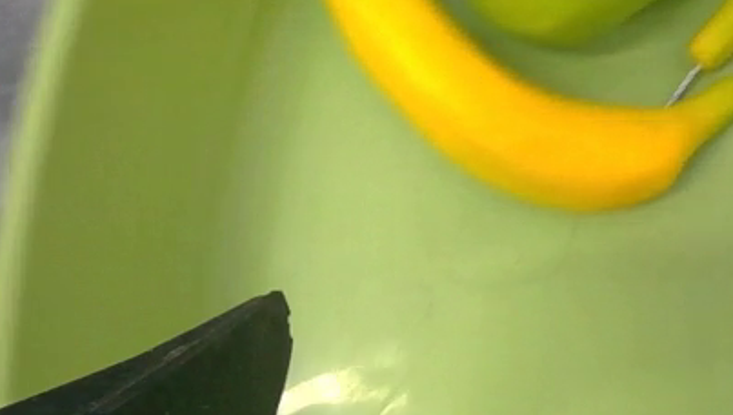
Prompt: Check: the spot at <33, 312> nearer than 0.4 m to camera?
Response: Yes

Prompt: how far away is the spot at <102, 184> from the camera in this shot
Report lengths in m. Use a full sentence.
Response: Looking through the camera, the spot at <102, 184> is about 0.243 m away.

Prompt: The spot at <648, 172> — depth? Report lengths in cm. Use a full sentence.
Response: Seen from the camera, the spot at <648, 172> lies at a depth of 23.5 cm.

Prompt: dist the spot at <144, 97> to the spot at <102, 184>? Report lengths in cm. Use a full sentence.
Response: A string stretched from the spot at <144, 97> to the spot at <102, 184> would measure 2.9 cm.

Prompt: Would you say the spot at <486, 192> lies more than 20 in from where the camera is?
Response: No

